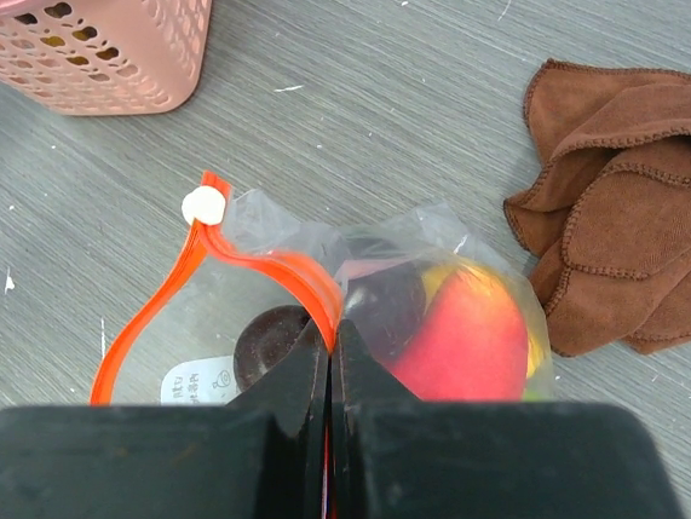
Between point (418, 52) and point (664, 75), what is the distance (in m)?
0.186

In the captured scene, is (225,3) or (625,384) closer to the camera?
(625,384)

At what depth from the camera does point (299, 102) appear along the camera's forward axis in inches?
15.90

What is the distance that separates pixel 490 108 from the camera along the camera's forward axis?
381mm

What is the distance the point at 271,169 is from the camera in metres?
0.393

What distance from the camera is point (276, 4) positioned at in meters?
0.429

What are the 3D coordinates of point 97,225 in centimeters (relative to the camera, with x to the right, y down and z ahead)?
(-21.2, -2.9, 40.2)

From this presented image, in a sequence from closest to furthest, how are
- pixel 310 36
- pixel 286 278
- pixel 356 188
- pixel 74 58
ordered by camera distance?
pixel 286 278, pixel 74 58, pixel 356 188, pixel 310 36

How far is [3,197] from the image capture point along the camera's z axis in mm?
421

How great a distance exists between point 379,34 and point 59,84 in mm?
254

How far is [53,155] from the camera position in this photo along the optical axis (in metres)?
0.424

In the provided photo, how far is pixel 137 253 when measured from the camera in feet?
1.284

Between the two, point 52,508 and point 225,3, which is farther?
point 225,3

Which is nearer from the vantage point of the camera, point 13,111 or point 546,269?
point 546,269

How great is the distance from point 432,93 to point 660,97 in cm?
15.8

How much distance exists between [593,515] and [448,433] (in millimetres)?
10

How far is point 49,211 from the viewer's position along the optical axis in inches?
16.20

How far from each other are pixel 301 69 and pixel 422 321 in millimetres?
277

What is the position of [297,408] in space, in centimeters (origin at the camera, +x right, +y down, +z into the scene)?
(-0.8, 2.5, 7.9)

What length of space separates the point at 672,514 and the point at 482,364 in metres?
0.194

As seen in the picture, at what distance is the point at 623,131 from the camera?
0.991 feet

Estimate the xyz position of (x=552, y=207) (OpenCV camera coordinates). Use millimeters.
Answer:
(143, -36, 331)

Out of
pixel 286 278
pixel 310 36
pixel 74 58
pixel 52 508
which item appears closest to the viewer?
pixel 52 508
